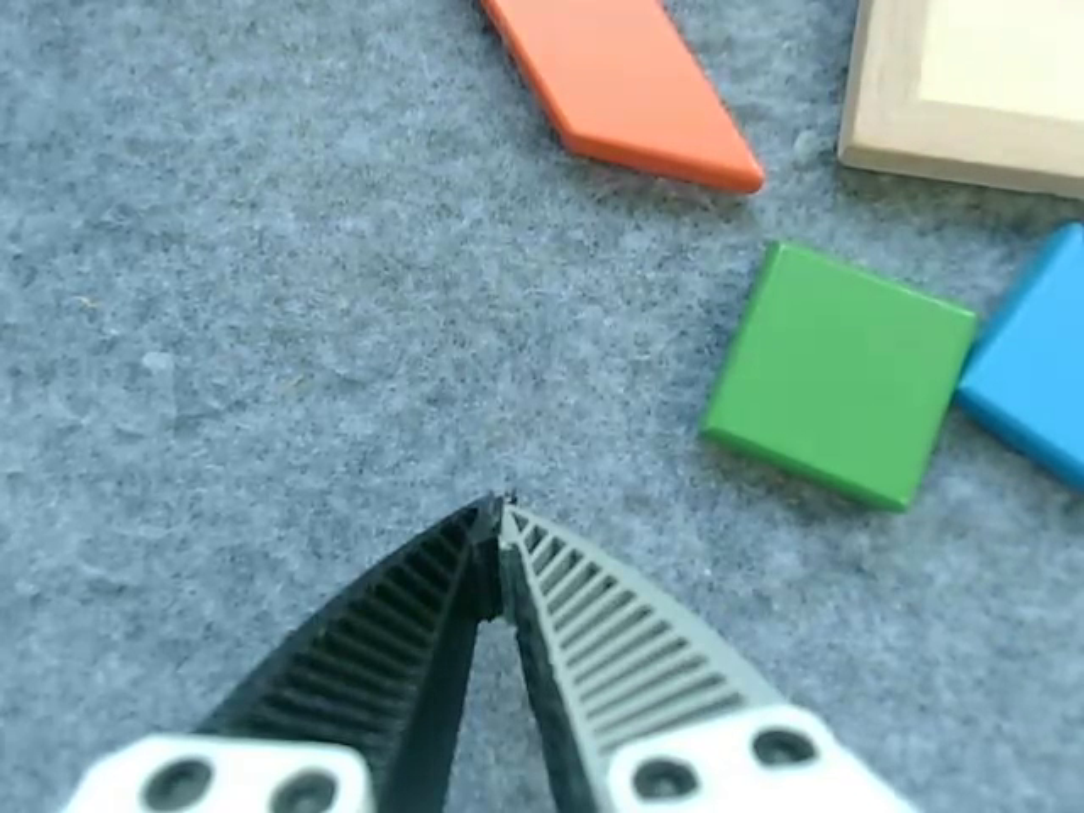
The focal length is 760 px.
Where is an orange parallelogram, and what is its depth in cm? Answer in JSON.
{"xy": [630, 100], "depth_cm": 13.1}
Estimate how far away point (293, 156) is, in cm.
14.5
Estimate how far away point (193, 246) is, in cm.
14.5
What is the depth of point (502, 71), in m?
0.143
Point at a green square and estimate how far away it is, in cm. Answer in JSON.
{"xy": [837, 380], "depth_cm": 12.4}
